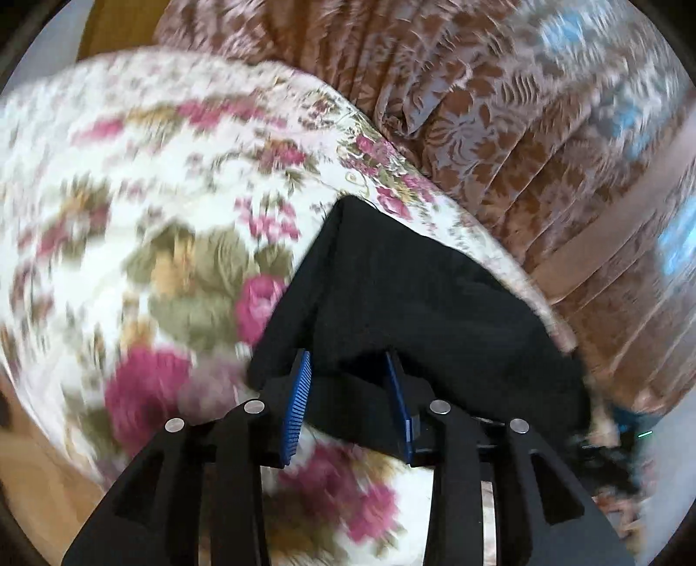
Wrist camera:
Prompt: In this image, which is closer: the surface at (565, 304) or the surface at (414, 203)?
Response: the surface at (414, 203)

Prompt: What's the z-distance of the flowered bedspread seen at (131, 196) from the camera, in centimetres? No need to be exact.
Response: 13 cm

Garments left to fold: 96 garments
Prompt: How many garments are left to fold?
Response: There are 96 garments left to fold.

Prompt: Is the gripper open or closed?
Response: The gripper is open, with its two fingers apart.

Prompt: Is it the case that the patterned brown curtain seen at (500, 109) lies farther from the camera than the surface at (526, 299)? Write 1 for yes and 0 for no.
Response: 0

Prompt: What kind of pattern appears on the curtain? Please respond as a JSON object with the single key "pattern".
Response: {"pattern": "leafy floral"}

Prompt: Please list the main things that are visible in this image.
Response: The image shows a black cloth item, a bed cover, a brown curtain and the two fingers of a gripper.

